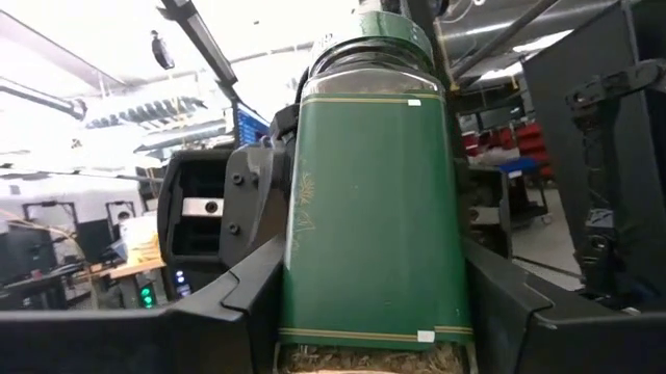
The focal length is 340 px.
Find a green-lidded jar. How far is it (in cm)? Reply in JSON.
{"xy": [376, 294], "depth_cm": 7.8}
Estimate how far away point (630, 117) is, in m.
1.61
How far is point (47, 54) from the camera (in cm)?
328.0
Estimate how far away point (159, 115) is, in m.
4.28
